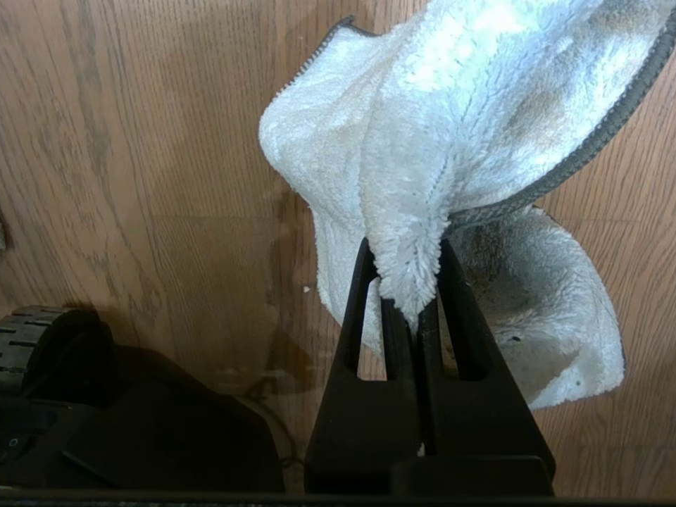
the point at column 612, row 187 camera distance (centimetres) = 43
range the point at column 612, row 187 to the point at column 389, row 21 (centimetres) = 27
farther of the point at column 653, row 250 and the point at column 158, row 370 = point at column 158, row 370
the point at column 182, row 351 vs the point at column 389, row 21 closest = point at column 389, row 21
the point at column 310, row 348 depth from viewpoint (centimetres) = 53
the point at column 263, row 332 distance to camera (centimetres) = 52
